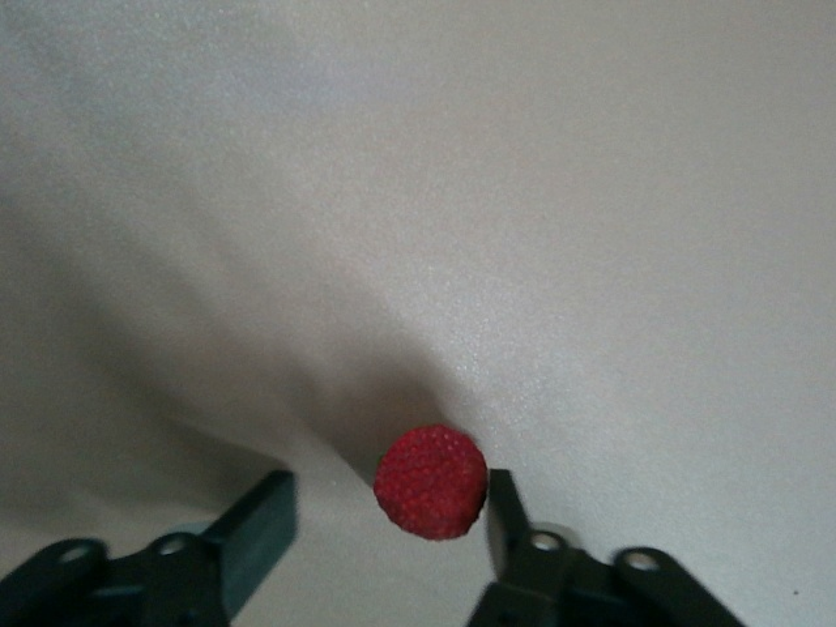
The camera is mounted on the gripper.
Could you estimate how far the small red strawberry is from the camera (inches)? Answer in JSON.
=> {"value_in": 5.3}
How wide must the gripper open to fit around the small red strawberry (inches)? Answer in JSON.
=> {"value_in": 1.2}
